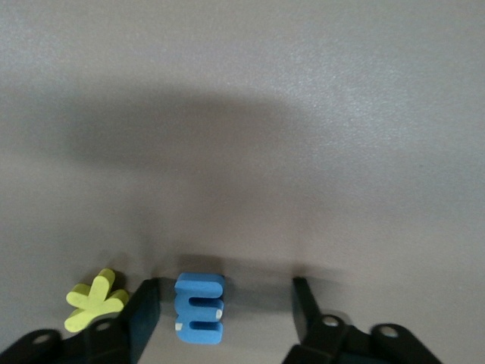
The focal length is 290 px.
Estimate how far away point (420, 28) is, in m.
0.122
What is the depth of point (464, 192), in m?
0.138
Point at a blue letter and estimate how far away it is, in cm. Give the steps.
Location: (199, 306)
Opposite edges: (174, 307), (223, 309)
Size in the image = √((223 - 174)² + (309 - 307)²) = 49 px
Actual size ≈ 2.5 cm
Depth = focal length · actual size / size in the image = 290 · 2.5 / 49 = 14.8 cm
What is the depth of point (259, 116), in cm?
13.1
